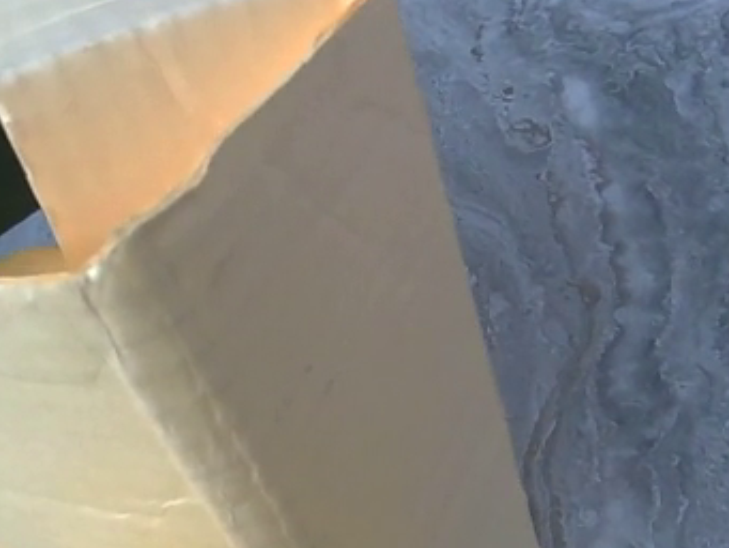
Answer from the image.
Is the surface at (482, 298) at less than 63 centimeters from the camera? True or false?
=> True.
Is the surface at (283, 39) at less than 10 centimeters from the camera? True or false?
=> True.
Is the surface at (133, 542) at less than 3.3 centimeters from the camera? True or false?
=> False.
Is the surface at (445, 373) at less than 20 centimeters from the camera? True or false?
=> True.
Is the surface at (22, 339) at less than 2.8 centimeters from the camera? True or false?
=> False.
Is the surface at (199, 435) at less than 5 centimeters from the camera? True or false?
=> False.
